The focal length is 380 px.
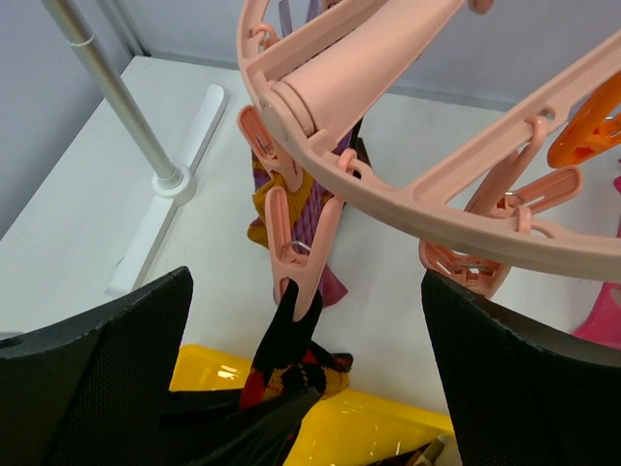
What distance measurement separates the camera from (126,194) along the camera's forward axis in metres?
0.56

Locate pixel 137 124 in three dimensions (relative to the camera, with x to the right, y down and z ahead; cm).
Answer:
(-19.1, -11.8, 41.4)

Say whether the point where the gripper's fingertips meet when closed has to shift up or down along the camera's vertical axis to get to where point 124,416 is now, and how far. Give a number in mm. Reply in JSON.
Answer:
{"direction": "down", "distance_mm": 30}

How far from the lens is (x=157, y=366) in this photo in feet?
0.39

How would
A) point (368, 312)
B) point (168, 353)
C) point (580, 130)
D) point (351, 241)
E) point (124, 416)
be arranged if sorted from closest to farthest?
point (124, 416), point (168, 353), point (580, 130), point (368, 312), point (351, 241)

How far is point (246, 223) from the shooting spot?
1.688 feet

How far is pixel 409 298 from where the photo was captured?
45.0cm

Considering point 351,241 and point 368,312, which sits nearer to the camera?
point 368,312

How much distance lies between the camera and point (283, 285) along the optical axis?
0.18m

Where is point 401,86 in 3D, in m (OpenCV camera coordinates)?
(0.142, -0.232, 0.602)

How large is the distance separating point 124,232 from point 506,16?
0.57 meters

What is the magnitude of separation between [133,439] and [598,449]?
0.11 m

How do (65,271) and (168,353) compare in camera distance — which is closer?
(168,353)

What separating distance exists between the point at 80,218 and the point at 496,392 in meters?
0.59

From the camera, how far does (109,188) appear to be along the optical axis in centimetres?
56.4

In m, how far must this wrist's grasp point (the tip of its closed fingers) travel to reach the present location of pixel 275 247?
0.03

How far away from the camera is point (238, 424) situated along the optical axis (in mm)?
177

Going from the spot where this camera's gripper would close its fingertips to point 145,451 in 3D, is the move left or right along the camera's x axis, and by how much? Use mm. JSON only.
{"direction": "left", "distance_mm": 46}

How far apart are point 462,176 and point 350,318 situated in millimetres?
347

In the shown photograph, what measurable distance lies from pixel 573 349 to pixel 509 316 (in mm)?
24

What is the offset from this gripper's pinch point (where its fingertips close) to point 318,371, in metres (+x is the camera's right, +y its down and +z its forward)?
(0.007, 0.063, 0.071)

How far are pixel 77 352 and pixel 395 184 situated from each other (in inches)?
18.92

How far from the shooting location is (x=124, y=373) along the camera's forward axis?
0.10m

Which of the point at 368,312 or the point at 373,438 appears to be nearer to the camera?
the point at 373,438

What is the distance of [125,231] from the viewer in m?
0.53

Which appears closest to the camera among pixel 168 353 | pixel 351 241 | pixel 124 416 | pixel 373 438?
pixel 124 416

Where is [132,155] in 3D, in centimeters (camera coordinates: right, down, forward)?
(-27.9, -11.9, 58.8)
